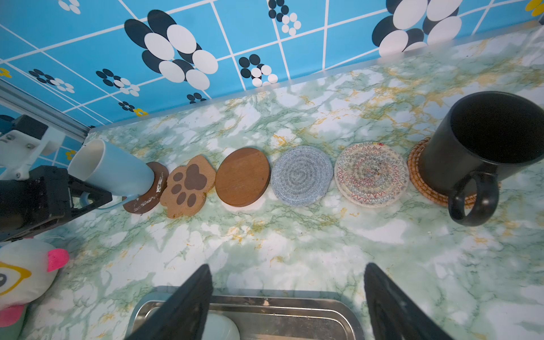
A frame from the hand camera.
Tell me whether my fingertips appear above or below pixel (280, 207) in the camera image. Below.
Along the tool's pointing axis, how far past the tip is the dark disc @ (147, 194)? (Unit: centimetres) 27.0
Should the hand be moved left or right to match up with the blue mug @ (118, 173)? left
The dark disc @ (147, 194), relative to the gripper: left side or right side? left
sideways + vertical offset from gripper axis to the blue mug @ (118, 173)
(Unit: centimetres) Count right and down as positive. [-29.4, 7.3]
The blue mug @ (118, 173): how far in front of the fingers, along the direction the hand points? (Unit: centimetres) 23.0
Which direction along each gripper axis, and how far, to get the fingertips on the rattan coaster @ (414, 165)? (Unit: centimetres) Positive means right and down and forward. [19.7, 3.9, 19.7]
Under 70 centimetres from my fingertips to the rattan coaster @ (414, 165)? Yes.
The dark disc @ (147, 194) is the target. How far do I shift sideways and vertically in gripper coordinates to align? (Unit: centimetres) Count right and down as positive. [-28.9, 14.1]
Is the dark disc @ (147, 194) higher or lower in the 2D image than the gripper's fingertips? Higher.
